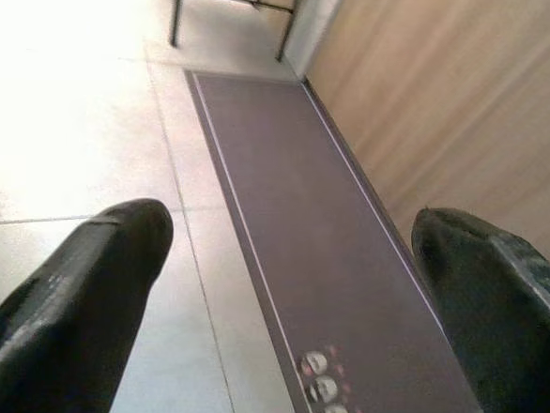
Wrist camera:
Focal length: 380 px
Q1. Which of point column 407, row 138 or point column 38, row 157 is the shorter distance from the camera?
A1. point column 38, row 157

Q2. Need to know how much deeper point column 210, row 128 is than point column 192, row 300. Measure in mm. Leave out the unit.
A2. 323

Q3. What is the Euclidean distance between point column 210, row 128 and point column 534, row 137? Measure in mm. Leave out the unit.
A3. 822

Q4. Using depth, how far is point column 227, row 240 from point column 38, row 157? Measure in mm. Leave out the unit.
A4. 495

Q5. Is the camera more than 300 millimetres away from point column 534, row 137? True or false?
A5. true

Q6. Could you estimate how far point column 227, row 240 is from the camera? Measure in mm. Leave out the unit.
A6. 925

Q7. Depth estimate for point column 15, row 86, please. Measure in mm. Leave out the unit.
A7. 988

